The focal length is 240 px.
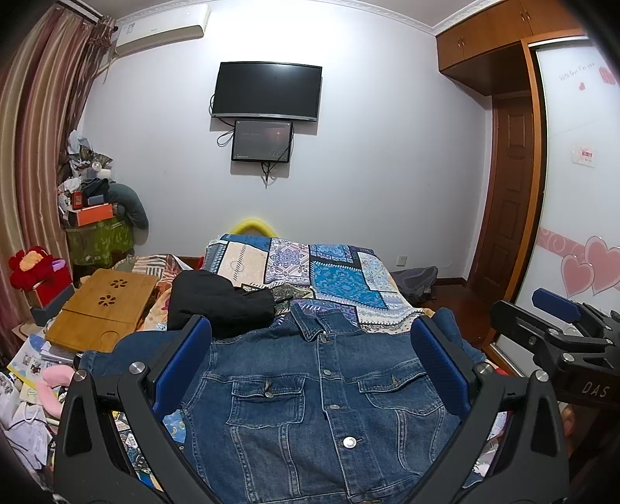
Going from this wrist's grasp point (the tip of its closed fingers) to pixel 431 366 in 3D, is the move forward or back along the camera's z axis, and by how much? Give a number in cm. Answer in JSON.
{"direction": "back", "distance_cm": 4.5}

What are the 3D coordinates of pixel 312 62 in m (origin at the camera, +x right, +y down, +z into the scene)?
(0.008, -1.371, 1.340)

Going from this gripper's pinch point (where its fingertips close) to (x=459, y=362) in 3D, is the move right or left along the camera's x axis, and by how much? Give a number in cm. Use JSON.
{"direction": "right", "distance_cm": 5.7}

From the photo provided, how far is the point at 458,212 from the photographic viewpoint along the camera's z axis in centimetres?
192.9

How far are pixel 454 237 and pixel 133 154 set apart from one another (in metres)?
2.888

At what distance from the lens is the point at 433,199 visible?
1842mm

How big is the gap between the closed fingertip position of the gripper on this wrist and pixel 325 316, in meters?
0.456

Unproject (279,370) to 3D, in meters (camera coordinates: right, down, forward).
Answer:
(-0.058, 0.224, 0.400)

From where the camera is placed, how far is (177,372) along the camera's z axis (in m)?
0.077

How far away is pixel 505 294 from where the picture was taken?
40.12 inches

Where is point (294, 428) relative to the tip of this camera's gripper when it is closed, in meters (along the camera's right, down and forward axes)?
(-0.022, 0.192, 0.111)

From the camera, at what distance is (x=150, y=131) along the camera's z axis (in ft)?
4.285

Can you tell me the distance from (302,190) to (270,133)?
0.471m

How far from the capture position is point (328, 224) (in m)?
1.778

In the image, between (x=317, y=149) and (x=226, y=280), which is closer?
(x=226, y=280)

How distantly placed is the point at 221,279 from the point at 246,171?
43.32 inches

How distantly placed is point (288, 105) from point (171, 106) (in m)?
0.877

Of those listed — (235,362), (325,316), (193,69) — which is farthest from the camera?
(193,69)

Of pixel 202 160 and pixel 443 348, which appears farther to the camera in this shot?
pixel 202 160

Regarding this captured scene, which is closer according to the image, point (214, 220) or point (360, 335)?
point (360, 335)

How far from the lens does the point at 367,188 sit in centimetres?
172.7

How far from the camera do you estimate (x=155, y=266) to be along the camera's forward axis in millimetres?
1004

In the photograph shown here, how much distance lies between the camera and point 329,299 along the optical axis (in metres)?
0.685

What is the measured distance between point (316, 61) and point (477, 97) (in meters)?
1.658

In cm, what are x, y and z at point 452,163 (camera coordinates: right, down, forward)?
(125.7, -77.6, 176.0)

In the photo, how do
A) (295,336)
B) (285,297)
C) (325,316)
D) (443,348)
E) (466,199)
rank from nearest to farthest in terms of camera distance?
(443,348), (295,336), (325,316), (285,297), (466,199)

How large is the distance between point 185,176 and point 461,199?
92.86 inches
